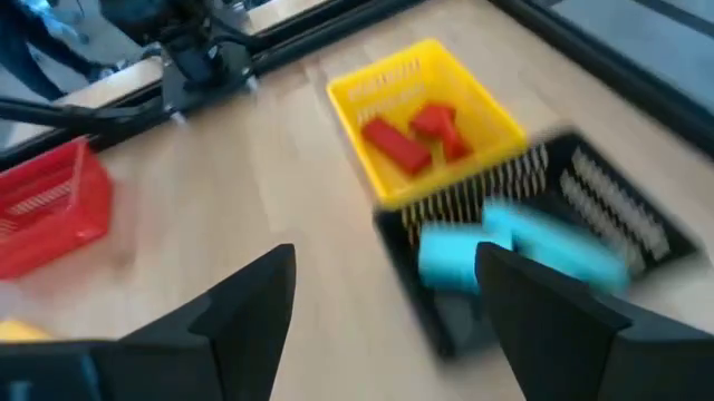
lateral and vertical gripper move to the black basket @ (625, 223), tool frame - 162 mm to the right and 40 mm down
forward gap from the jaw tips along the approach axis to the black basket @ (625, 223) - 113 mm
